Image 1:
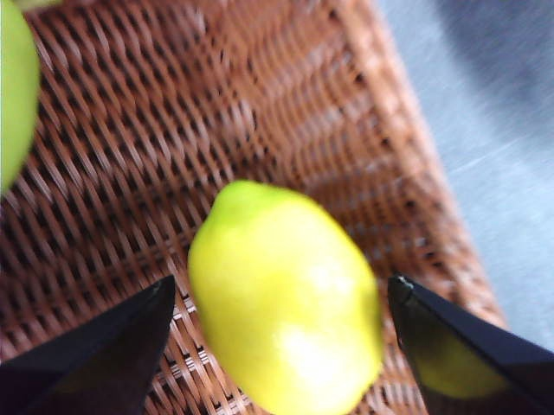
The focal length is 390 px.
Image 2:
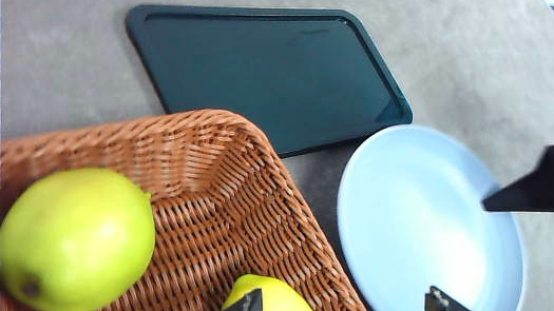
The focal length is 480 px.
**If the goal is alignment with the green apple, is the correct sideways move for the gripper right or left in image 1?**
left

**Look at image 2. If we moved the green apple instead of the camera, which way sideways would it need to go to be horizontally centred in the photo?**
right

